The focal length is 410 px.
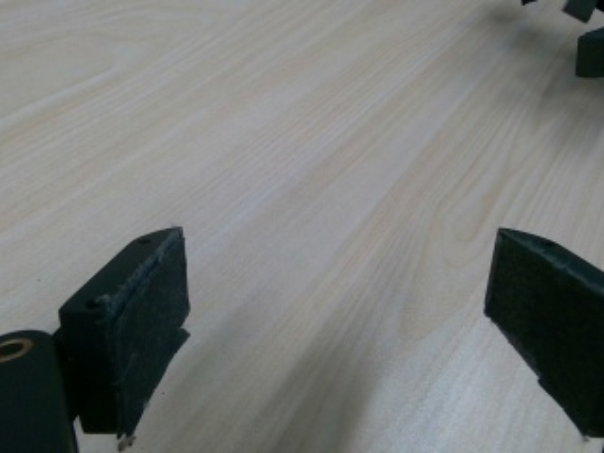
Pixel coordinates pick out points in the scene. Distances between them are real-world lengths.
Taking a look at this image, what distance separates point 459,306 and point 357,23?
178 mm

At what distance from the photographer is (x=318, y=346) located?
0.128 m

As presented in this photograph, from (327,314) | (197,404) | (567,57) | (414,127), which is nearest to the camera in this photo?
(197,404)

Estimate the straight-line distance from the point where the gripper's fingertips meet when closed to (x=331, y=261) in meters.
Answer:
0.033

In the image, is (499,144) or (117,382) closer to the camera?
(117,382)

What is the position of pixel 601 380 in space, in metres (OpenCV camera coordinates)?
(0.048, 0.025, 0.065)

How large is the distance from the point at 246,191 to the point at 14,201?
0.076 meters

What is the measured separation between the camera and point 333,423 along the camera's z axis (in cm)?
11.6

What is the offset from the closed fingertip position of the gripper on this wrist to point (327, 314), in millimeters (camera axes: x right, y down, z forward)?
(-1, 21, 21)

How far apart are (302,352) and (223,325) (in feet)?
0.084

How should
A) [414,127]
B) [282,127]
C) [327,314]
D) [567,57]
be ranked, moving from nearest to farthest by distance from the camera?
[327,314] → [282,127] → [414,127] → [567,57]

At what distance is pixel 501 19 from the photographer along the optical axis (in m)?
0.286

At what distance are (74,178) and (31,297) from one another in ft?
0.146

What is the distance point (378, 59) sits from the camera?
0.740ft

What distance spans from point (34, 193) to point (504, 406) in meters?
0.168

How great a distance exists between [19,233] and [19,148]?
3.6 centimetres

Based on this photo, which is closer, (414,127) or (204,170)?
(204,170)

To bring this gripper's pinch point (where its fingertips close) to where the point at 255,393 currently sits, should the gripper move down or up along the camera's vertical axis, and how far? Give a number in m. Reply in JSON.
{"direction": "down", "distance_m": 0.040}

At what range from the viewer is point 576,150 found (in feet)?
0.723

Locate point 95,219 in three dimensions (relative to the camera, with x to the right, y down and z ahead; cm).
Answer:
(-6.8, -0.2, 13.4)

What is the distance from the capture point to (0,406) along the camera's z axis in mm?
51

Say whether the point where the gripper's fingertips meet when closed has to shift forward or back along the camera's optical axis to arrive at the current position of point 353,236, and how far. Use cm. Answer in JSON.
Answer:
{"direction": "forward", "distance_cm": 4.1}

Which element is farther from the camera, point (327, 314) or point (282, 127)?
point (282, 127)

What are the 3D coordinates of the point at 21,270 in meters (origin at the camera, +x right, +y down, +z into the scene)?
(-0.083, 0.013, 0.120)

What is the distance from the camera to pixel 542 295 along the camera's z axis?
0.255 feet

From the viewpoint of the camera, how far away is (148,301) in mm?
75

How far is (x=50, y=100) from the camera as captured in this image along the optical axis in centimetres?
15.8
